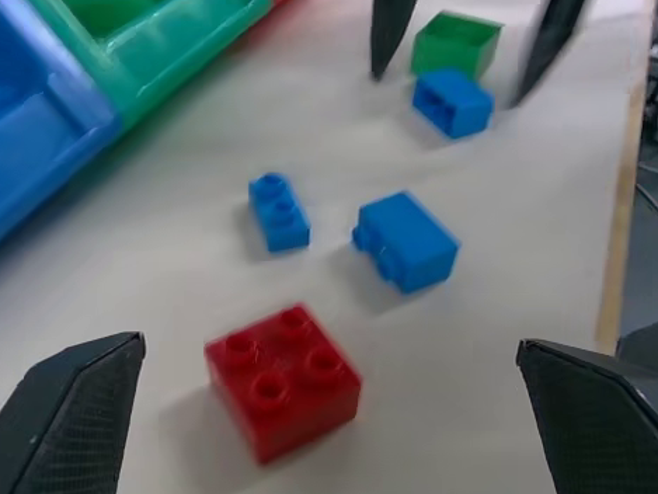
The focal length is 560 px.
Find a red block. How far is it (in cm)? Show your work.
Pixel: (281, 378)
Edge pixels: (256, 323), (318, 438)
Size in pixels = sqrt((318 - 256)^2 + (438 - 323)^2) = 131 px
Real size ≈ 3.6 cm
Distance from the camera = focal length * real size / size in pixels = 560 * 3.6 / 131 = 15.4 cm
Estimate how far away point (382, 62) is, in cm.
26.6
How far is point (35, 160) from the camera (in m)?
0.186
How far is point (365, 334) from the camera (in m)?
0.174
